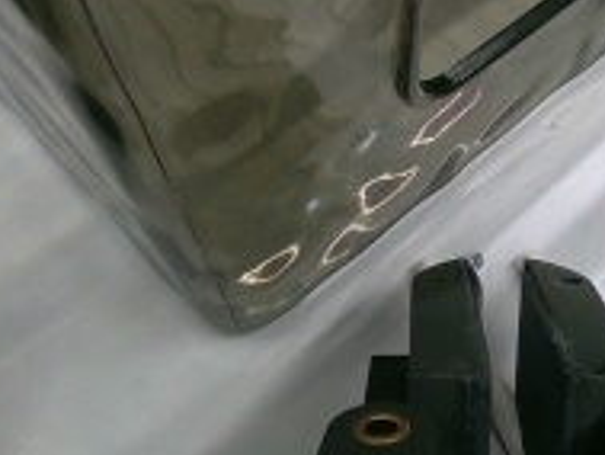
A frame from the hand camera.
the white chopstick seen at <510, 446> z-depth:
9.1cm
farther of the surface at <254, 27> and the surface at <177, 299>:
the surface at <177, 299>
distance from camera to the surface at <436, 104>:
10.0cm
closer one (the surface at <110, 222>, the surface at <465, 91>):
the surface at <465, 91>
lens-to-surface at <56, 62> distance:
6.5cm
depth of the surface at <184, 350>:
11.8cm
straight-line distance the surface at <465, 91> to the white chopstick seen at <510, 446>:
5.2cm
